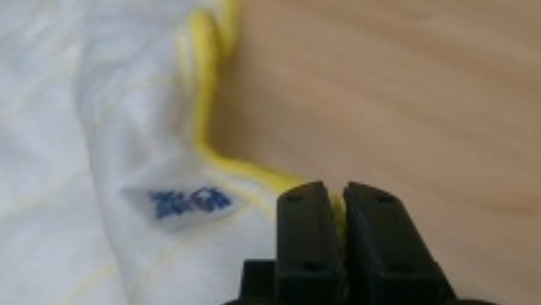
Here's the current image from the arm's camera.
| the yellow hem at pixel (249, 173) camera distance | 17.7 cm |
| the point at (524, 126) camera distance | 18.8 cm |
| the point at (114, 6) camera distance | 24.7 cm |
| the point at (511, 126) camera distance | 18.9 cm |
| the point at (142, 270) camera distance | 15.6 cm |
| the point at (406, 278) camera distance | 7.4 cm |
